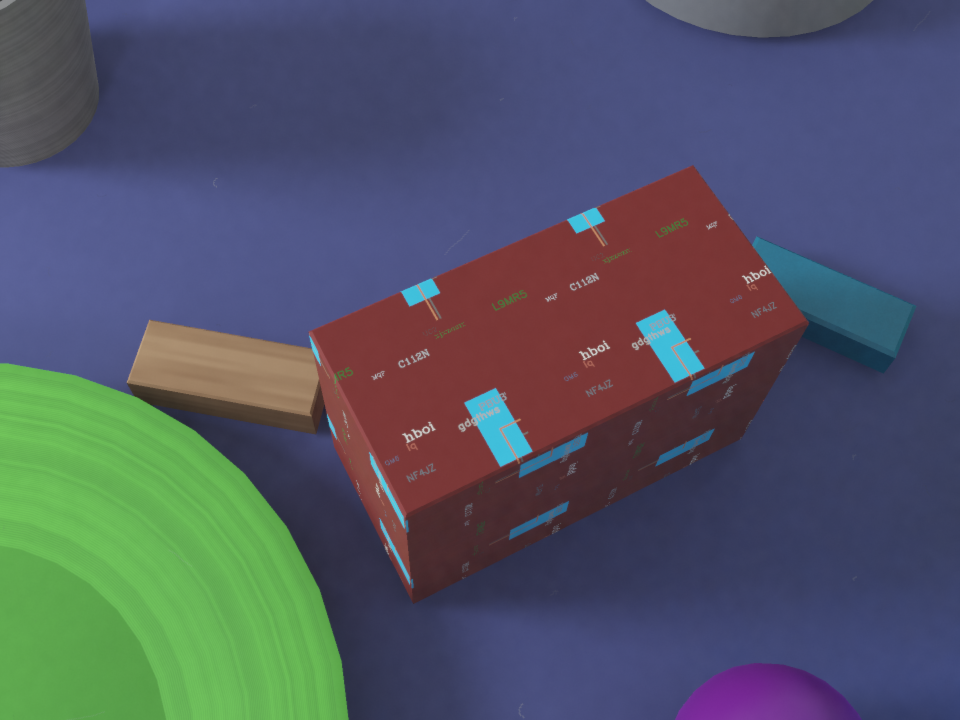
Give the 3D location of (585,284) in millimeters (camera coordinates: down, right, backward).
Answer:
(-21, 29, -321)

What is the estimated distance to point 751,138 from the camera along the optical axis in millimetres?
450

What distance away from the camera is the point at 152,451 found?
36.4 centimetres

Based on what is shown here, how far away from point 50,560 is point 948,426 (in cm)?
30.0

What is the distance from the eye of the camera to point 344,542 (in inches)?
14.64

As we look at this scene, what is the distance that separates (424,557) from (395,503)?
0.121 ft

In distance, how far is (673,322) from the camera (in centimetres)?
31.6

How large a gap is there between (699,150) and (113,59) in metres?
0.23

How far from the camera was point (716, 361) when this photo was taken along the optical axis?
0.31 m

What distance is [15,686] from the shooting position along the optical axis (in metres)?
0.34

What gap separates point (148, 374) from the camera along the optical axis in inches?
14.91

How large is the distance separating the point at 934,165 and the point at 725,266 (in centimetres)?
16.9

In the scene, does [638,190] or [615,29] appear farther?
[615,29]

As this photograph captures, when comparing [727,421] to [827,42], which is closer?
[727,421]

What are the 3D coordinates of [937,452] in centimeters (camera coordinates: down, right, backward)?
(3.1, 15.5, -39.2)

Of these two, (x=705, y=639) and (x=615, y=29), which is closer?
(x=705, y=639)

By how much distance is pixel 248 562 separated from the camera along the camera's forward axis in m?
0.35
